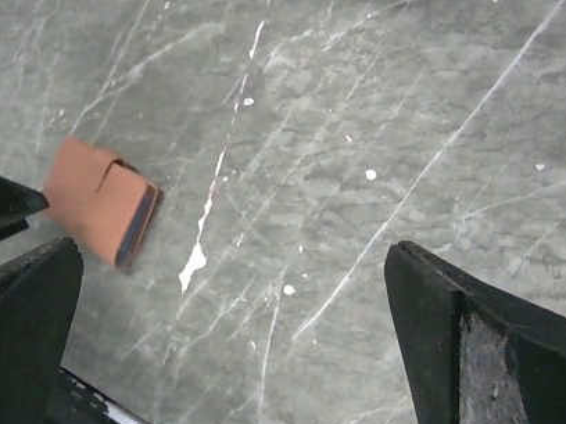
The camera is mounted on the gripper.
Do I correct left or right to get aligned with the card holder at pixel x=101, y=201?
Left.
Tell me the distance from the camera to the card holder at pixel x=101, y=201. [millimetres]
440 mm.
